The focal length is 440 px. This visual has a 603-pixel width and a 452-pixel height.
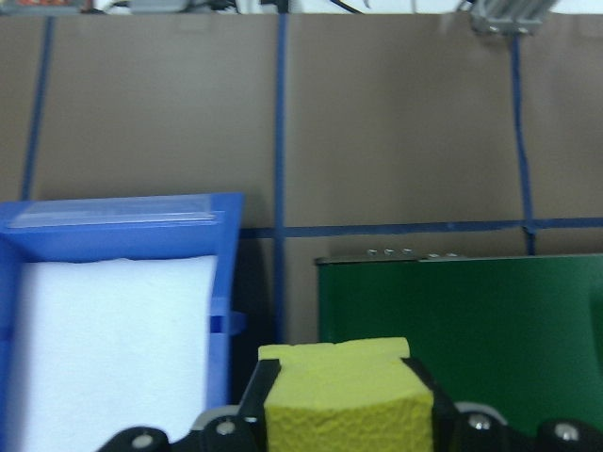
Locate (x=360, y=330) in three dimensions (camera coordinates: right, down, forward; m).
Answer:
(0.041, 0.079, 0.327)

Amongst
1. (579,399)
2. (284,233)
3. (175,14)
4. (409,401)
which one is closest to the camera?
(409,401)

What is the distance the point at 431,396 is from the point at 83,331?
0.321 meters

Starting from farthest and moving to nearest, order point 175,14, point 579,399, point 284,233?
1. point 175,14
2. point 284,233
3. point 579,399

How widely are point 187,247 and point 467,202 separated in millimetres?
267

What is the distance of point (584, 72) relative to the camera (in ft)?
1.502

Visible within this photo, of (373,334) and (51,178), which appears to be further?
(51,178)

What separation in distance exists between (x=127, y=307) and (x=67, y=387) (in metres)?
0.076

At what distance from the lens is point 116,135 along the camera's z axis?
427 millimetres

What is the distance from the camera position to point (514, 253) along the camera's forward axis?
417 mm

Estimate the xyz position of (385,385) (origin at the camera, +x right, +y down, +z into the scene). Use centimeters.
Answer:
(2.3, 4.5, 12.2)

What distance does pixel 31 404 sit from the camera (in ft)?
1.120

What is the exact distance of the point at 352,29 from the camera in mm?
459

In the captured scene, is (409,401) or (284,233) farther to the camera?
(284,233)

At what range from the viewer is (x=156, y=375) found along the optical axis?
35.1 centimetres

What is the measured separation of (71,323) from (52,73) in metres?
0.255

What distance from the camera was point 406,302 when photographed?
33.3 centimetres

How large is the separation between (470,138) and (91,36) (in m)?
0.401

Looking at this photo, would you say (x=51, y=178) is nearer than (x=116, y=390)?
No

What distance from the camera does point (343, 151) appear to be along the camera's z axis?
0.432 meters

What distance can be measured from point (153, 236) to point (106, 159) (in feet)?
0.398

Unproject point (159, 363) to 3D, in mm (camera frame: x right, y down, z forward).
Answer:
(-118, 111, 353)

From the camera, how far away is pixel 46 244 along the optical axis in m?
0.350
